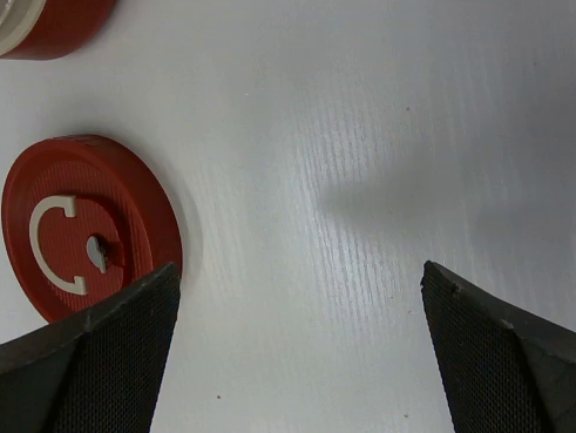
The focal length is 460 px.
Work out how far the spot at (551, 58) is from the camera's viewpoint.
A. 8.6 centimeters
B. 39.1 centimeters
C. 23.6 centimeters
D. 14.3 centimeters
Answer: D. 14.3 centimeters
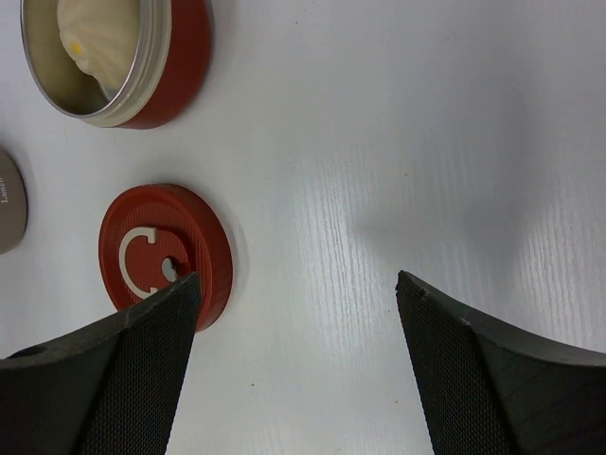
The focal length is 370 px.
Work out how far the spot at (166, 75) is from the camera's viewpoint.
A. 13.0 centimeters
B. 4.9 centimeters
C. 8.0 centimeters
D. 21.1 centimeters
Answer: D. 21.1 centimeters
